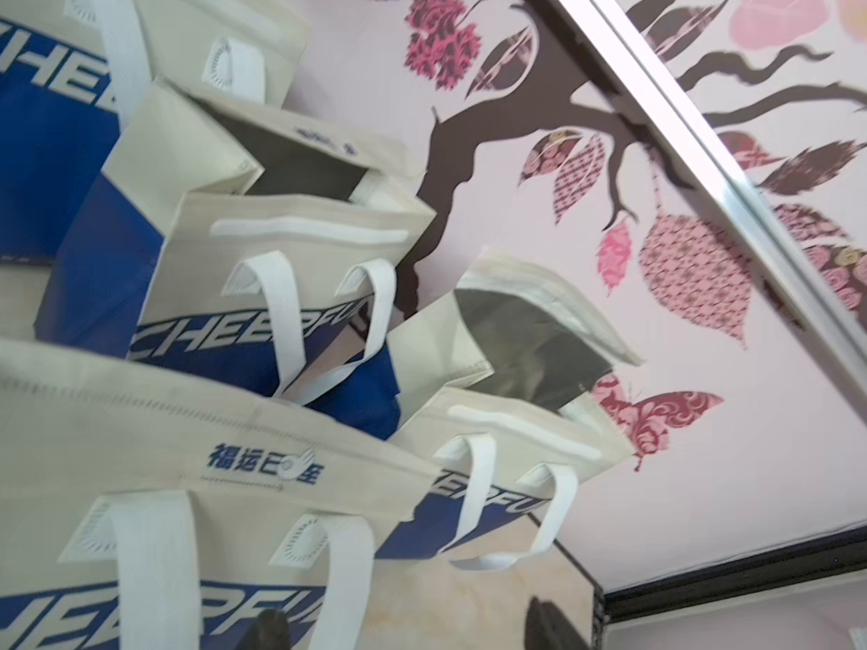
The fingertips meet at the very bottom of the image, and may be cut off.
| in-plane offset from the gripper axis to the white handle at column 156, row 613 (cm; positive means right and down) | -8.5, 5.2 |
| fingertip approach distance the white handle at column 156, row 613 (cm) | 4.3 |
